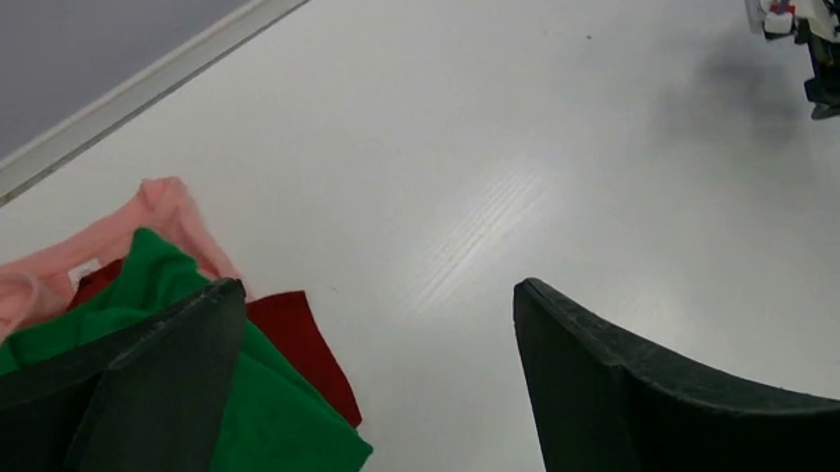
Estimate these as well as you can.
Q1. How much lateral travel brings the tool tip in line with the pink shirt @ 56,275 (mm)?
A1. left by 265 millimeters

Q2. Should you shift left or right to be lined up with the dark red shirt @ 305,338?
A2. left

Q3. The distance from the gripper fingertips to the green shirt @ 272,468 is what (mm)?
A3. 253 millimeters

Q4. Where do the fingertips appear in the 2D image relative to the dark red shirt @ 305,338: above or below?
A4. above

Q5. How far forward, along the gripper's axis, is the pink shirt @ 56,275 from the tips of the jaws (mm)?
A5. 162 millimeters

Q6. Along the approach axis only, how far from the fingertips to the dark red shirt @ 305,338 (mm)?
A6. 123 millimeters

